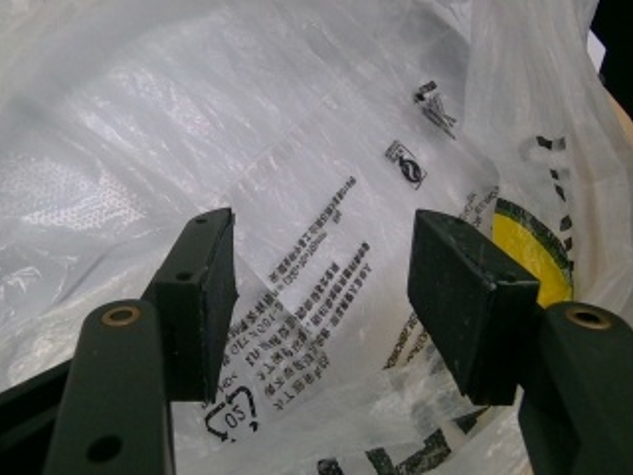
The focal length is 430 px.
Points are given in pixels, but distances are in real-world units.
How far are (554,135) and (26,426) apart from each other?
0.726ft

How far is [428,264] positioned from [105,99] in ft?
0.35

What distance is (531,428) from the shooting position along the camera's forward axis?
0.08 m

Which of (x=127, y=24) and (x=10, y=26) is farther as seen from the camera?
(x=127, y=24)

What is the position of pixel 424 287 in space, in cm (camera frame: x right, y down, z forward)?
(2.5, 1.2, 10.3)

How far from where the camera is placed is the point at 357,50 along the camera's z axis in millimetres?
201

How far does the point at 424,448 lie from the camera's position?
146 millimetres

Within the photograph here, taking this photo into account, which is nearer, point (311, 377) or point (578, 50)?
point (311, 377)

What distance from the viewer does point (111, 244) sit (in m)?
0.12

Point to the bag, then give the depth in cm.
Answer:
[159, 149], 13.3 cm

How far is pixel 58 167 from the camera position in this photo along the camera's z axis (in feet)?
0.38

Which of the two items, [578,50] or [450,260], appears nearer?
[450,260]

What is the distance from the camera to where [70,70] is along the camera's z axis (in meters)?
0.12

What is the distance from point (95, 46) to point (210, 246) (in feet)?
0.30

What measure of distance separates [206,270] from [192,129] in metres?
0.08

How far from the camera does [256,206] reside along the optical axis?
0.15 metres

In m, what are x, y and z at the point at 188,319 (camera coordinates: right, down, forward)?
(-0.023, 0.014, 0.074)

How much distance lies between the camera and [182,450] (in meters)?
0.11
